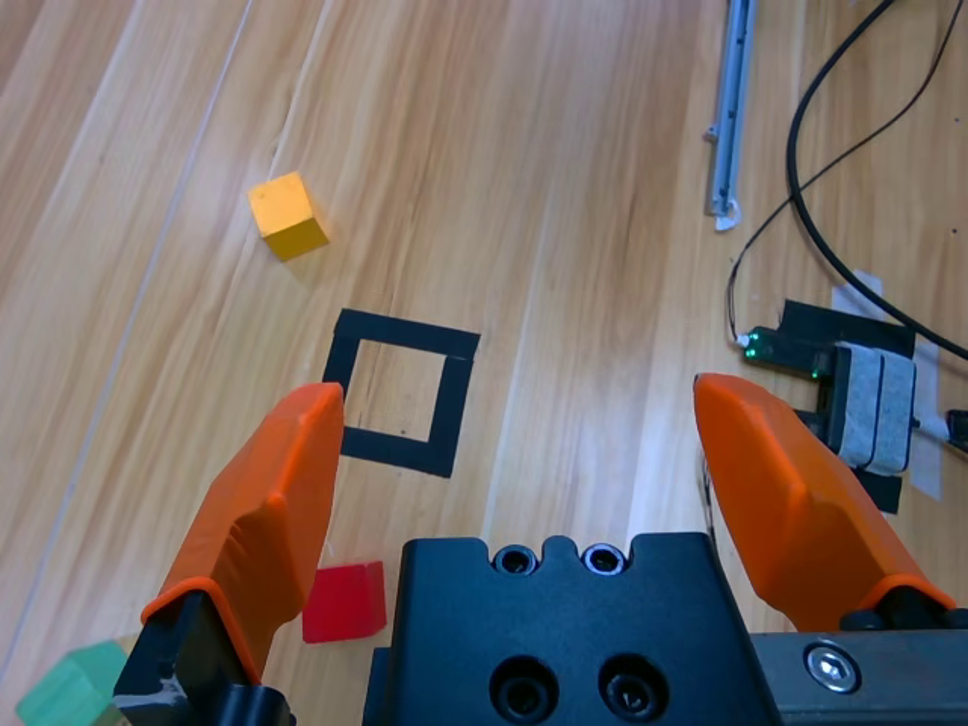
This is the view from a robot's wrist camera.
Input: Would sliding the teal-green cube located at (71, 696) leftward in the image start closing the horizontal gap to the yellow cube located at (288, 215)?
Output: no
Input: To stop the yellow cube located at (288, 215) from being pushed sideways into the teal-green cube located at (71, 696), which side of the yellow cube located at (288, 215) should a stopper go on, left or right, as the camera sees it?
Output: left
